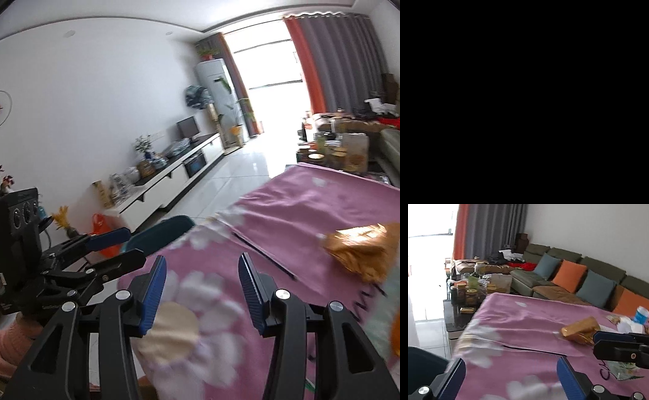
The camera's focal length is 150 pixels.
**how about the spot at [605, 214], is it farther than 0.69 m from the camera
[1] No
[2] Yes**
[2]

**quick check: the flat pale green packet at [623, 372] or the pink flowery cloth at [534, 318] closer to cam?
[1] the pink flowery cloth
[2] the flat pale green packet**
[2]

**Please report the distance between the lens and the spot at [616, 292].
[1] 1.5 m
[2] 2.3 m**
[1]

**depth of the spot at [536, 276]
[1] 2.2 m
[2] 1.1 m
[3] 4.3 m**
[1]

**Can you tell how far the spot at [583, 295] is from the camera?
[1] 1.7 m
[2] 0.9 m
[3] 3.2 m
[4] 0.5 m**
[1]

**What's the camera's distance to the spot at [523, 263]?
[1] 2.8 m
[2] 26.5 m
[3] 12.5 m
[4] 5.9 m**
[1]

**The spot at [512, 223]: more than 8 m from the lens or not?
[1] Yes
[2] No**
[2]

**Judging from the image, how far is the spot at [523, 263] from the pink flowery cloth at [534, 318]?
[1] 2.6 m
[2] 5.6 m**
[1]

